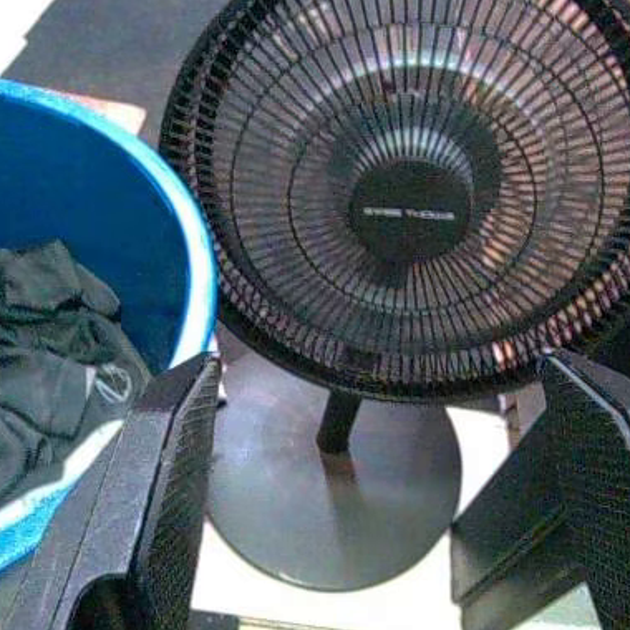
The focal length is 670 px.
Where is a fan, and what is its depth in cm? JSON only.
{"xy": [430, 140], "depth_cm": 42.8}
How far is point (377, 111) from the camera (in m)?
0.423
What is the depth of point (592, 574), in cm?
9.7
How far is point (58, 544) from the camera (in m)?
0.071
